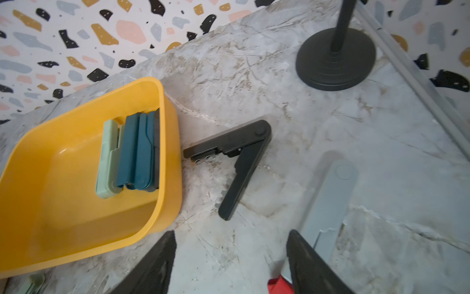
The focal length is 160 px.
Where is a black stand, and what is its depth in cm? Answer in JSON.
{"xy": [335, 58], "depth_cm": 25.5}
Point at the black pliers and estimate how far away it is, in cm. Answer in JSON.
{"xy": [241, 159], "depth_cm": 23.7}
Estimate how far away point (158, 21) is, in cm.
38.7
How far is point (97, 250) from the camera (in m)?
0.193
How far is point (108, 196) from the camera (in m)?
0.282
